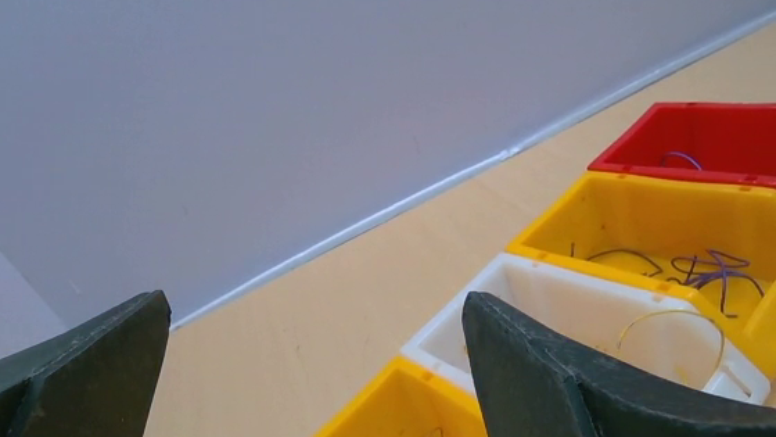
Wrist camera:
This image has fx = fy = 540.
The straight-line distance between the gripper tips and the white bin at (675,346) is 11 inches.
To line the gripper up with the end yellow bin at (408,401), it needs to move 2 inches right.
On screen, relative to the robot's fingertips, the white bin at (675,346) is lower.
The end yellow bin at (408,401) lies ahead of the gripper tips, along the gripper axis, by 3 inches.
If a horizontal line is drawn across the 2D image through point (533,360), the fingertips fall above it.
